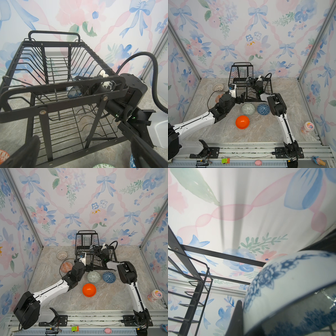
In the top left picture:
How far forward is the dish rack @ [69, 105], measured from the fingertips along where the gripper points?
about 5.3 cm
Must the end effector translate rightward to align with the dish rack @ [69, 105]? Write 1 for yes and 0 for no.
0
